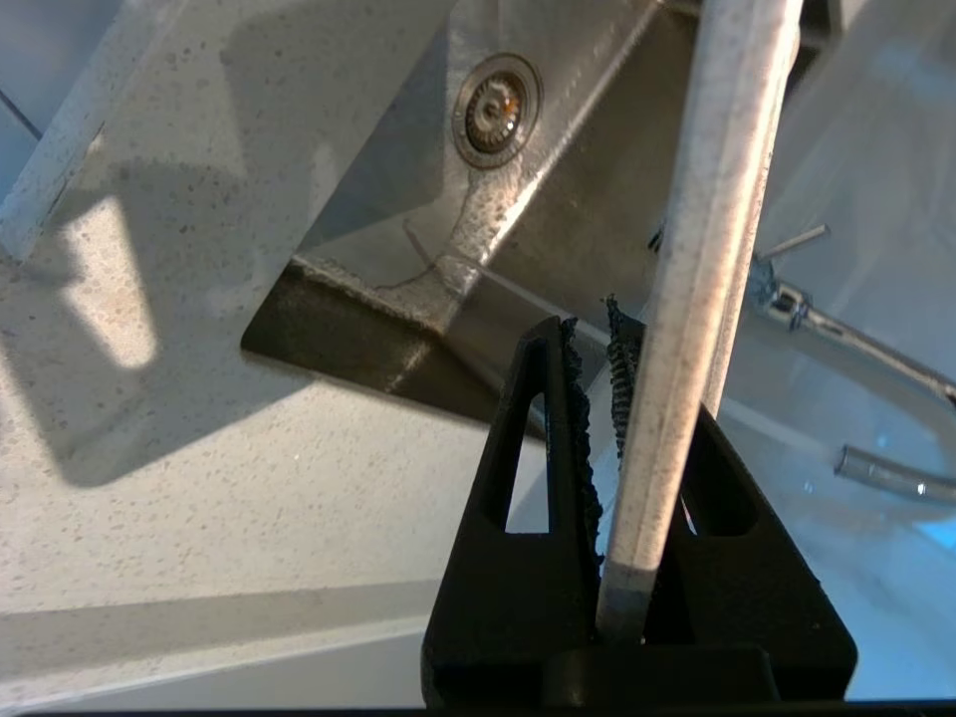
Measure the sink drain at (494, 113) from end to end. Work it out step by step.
True size ≈ 11.4 cm
Edges: (481, 167), (509, 54)
Size in the image = sqrt((509 - 481)^2 + (167 - 54)^2) = 116 px
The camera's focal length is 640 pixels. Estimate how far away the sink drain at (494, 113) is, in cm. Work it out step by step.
Depth = focal length * true size / size in the image = 640 * 11.4 / 116 = 62.9 cm
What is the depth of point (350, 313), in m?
0.647
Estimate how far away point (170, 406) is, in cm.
31.7
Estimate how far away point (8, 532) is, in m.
0.293
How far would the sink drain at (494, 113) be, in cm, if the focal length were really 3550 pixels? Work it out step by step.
Depth = focal length * true size / size in the image = 3550 * 11.4 / 116 = 348.9 cm
